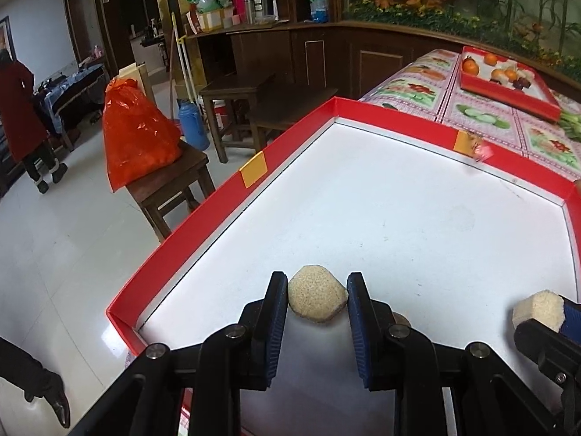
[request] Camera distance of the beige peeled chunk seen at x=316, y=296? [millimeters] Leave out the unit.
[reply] 114
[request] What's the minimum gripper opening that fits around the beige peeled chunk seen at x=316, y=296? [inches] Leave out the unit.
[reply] 1.0
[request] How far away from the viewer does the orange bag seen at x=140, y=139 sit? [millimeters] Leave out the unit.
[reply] 645
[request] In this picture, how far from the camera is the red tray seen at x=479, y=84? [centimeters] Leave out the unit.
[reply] 36.1
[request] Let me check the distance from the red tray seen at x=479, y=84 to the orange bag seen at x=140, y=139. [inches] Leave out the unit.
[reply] 32.8
